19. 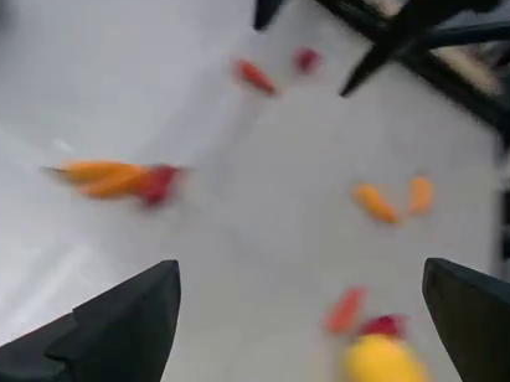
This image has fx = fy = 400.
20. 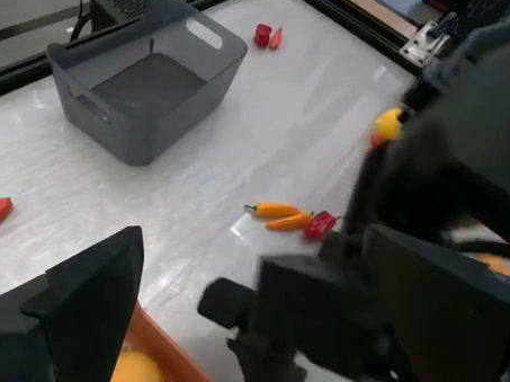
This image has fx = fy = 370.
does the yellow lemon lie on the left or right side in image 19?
right
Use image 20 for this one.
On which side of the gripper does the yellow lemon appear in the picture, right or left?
left
